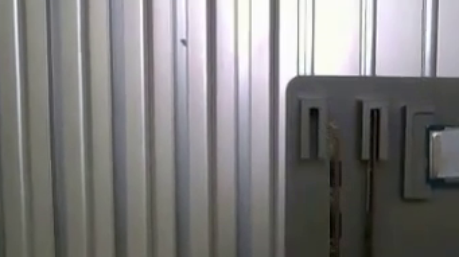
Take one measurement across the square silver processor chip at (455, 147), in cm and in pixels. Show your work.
Actual span ≈ 3.3 cm
Edge pixels: (455, 127), (455, 180)
Apparent span = 180 - 127 = 53 px
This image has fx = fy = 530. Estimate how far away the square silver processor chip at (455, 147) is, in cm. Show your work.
Depth = focal length × actual span / apparent span = 530 × 3.3 / 53 = 33.0 cm
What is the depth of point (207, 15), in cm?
33.3
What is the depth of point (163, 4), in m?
0.331
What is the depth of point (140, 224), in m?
0.343
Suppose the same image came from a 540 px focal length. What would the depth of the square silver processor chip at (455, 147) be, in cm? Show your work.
Depth = focal length × actual span / apparent span = 540 × 3.3 / 53 = 33.6 cm
